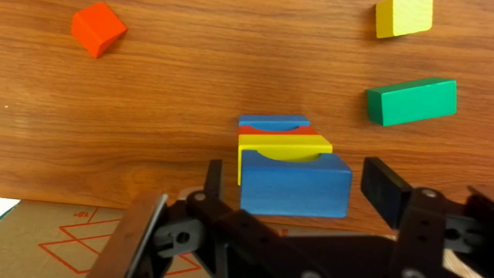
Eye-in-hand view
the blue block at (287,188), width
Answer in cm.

3.1

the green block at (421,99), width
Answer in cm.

3.3

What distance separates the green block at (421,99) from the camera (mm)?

231

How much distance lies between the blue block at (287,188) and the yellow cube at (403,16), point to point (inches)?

6.4

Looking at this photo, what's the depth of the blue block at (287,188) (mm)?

155

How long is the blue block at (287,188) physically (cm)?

5.9

